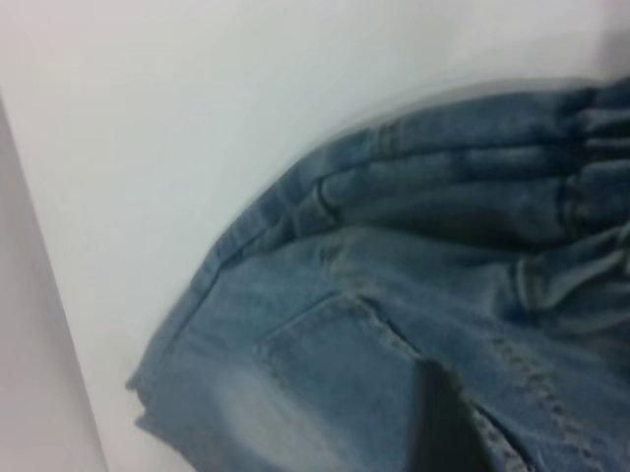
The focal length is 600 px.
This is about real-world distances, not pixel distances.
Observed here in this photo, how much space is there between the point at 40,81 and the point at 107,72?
0.202 feet

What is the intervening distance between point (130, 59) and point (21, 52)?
87mm

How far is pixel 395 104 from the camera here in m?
0.176

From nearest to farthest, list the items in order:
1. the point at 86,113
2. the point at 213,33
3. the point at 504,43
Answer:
the point at 504,43 → the point at 213,33 → the point at 86,113

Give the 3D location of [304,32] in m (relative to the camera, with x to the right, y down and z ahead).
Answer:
(-0.001, -0.063, 0.182)

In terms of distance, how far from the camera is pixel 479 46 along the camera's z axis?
15.1cm

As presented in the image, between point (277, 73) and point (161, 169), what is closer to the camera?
point (277, 73)

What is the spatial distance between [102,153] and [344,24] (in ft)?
0.565

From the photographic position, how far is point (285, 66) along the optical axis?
0.194 m

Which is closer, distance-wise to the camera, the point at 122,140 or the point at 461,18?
the point at 461,18

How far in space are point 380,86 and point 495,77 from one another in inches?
1.38

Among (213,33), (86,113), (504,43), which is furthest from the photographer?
(86,113)

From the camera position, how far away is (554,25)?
138 millimetres

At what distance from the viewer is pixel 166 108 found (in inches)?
9.72

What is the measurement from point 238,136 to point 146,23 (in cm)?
5.4

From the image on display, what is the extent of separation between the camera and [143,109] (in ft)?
0.846

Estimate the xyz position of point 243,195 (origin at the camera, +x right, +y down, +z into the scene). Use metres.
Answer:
(-0.027, -0.019, 0.244)

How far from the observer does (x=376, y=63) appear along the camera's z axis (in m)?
0.172

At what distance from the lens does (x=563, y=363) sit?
126 millimetres

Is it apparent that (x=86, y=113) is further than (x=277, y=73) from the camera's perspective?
Yes

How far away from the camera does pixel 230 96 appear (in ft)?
0.718

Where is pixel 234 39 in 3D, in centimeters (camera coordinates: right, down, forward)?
(-2.5, -6.8, 20.2)
